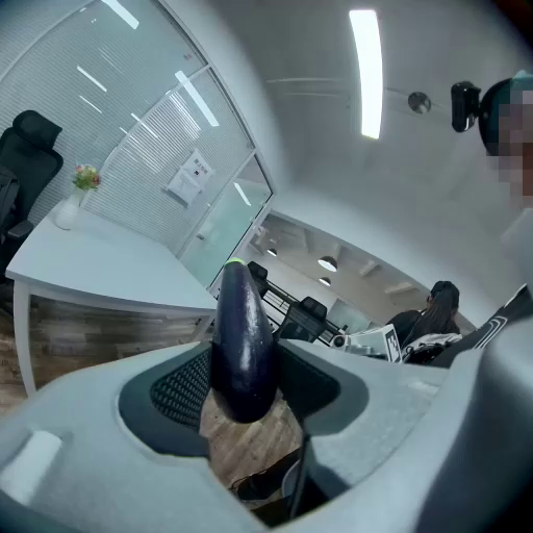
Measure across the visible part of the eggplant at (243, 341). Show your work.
Real span ≈ 4.1 cm
Edges: (212, 341), (274, 341)
Span in the image = 274 - 212 = 62 px
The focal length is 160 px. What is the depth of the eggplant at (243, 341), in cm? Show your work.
Depth = focal length × real span / span in the image = 160 × 4.1 / 62 = 10.6 cm
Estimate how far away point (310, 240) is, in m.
5.200
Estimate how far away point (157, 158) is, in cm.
109.4
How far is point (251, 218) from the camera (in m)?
2.592
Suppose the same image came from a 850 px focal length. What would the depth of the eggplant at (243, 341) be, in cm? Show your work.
Depth = focal length × real span / span in the image = 850 × 4.1 / 62 = 56.2 cm
